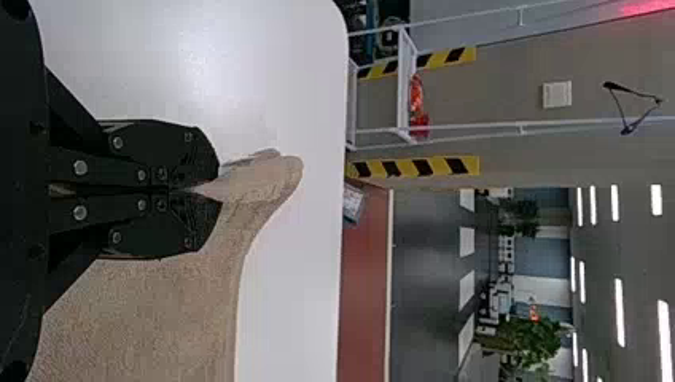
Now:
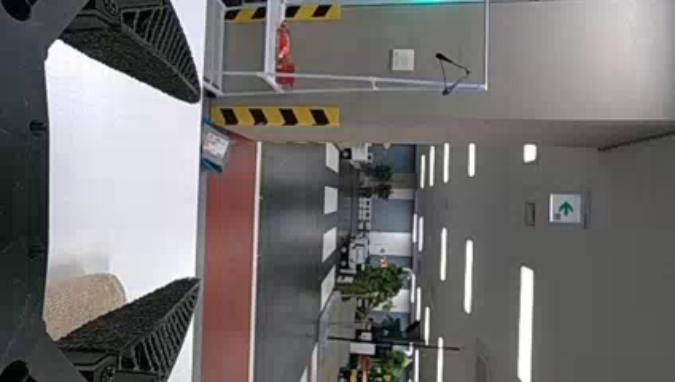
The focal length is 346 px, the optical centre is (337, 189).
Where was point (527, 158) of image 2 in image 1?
out of view
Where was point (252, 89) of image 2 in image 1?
[385, 143]
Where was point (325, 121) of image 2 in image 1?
[463, 170]
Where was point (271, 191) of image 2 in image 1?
[403, 237]
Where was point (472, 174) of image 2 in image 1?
[657, 212]
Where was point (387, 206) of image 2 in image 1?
[534, 245]
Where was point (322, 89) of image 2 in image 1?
[459, 138]
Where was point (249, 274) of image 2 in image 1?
[382, 326]
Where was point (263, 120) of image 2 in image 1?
[396, 172]
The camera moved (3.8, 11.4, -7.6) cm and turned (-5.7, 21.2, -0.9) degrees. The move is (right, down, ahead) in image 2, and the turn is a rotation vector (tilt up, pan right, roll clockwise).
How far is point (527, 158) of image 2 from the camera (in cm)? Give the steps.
In image 1: out of view, so can't triangulate
Depth ≈ 375.7 cm
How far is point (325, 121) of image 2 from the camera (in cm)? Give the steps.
In image 1: (463, 170)
Lens distortion: small
Corrected for the turn = (463, 170) rotated by (5.7, -21.2, 0.9) degrees = (331, 138)
Shift in y = 138 - 121 = 17 px
Pixels from centre = 138 - 189 = -51 px
Depth = (focal length * move down - pixels from centre * move ahead) / shift = (346 * 11.4 - (-51) * (-7.6)) / 17 = (3944.4 - 387.6) / 17 = 3556.8 / 17 = 209.2 cm
